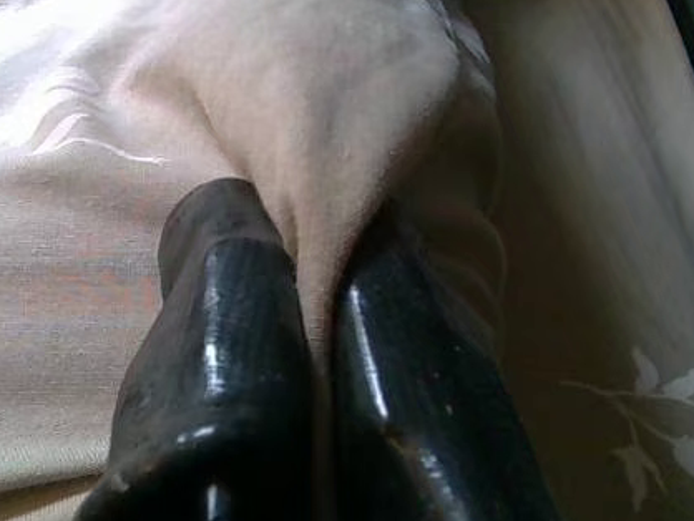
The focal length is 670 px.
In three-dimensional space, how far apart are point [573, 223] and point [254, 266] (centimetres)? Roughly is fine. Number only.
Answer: 35
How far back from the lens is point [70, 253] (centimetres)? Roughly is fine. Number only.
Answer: 11
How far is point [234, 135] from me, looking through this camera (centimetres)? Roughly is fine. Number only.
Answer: 11
